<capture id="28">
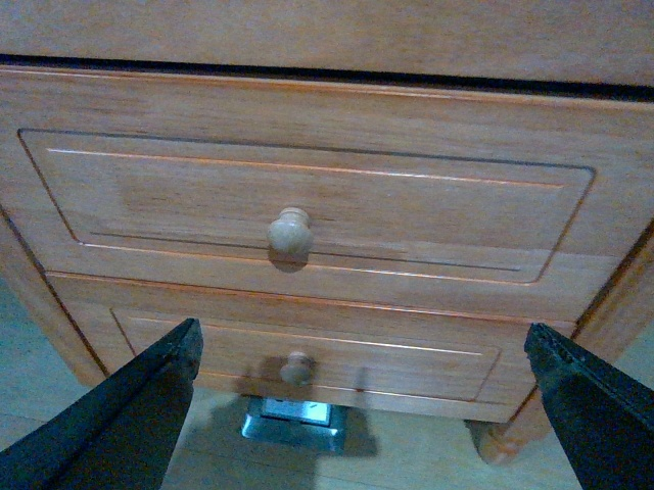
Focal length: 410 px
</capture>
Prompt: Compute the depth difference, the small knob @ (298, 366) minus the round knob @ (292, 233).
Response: Around 9.7 centimeters

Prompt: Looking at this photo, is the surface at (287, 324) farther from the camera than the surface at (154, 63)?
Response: Yes

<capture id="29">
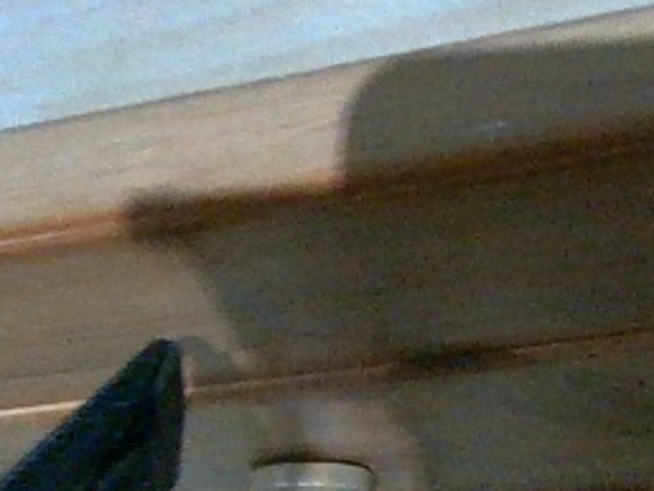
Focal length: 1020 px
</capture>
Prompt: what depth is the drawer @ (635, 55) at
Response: Around 8.1 centimeters

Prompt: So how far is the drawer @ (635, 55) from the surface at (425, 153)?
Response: Around 1.9 centimeters

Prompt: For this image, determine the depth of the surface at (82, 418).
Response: Around 8.8 centimeters

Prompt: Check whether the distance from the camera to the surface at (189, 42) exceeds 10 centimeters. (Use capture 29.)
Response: Yes

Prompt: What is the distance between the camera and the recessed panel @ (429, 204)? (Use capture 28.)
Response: Around 21.2 centimeters

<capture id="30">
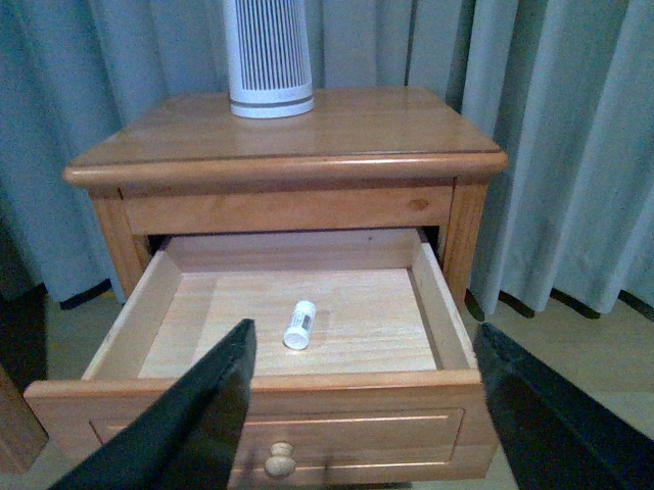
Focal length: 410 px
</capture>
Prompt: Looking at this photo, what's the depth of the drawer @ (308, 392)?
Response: Around 30.1 centimeters

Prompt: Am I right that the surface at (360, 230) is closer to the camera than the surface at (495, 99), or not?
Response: Yes

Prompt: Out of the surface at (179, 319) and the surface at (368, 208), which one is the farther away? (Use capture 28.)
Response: The surface at (179, 319)

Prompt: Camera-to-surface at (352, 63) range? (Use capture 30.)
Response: Around 73.1 centimeters

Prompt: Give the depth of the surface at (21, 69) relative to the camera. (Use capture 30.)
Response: Around 72.2 centimeters

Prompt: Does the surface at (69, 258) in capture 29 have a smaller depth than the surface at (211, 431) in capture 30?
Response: No

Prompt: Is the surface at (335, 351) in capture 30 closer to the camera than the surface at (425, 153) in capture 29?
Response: No

